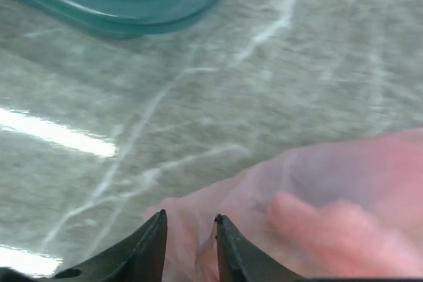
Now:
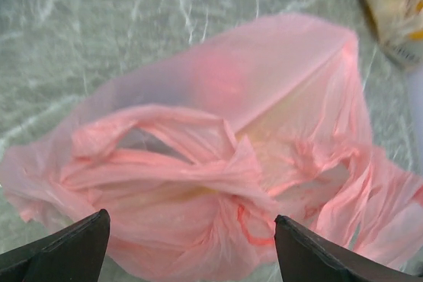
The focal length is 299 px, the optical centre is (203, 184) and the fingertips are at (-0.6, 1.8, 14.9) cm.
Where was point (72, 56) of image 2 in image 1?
[251, 104]
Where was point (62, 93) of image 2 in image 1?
[227, 139]
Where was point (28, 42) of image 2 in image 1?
[217, 79]
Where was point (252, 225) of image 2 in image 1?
out of view
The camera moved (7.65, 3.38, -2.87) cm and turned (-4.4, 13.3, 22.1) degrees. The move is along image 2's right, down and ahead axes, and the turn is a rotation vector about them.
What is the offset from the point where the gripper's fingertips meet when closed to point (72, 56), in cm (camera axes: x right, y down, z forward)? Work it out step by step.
In image 1: (251, 104)
Lens distortion: small
Corrected for the turn = (251, 104) rotated by (4.4, -13.3, -22.1) degrees = (144, 80)
Parallax in x = 144 - 72 = 72 px
Pixels from centre = 144 - 203 = -59 px
Depth = (focal length · move right - pixels from centre · move ahead) / parallax = (299 · 7.65 - (-59) · (-2.87)) / 72 = (2287.35 - 169.33) / 72 = 2118.02 / 72 = 29.4 cm
Right of the camera ≈ -13.0 cm
Down from the camera ≈ -12.7 cm
From the fingertips = (right, down, depth) - fingertips = (-13.0, -12.7, 29.4) - (-0.6, 1.8, 14.9) = (-12.4, -14.5, 14.5) cm
Would closing now pinch that exact spot? no
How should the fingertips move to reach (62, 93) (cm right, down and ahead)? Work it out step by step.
In image 1: (227, 139)
Lens distortion: small
Corrected for the turn = (227, 139) rotated by (4.4, -13.3, -22.1) degrees = (135, 122)
Parallax in x = 135 - 62 = 73 px
Pixels from centre = 135 - 203 = -68 px
Depth = (focal length · move right - pixels from centre · move ahead) / parallax = (299 · 7.65 - (-68) · (-2.87)) / 73 = (2287.35 - 195.16) / 73 = 2092.19 / 73 = 28.7 cm
Right of the camera ≈ -13.7 cm
Down from the camera ≈ -8.9 cm
From the fingertips = (right, down, depth) - fingertips = (-13.7, -8.9, 28.7) - (-0.6, 1.8, 14.9) = (-13.1, -10.7, 13.8) cm
Would closing now pinch that exact spot? no
